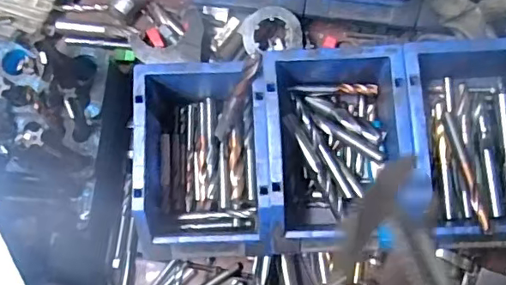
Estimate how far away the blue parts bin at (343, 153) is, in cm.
41.7
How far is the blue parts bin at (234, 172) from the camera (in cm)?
44.1
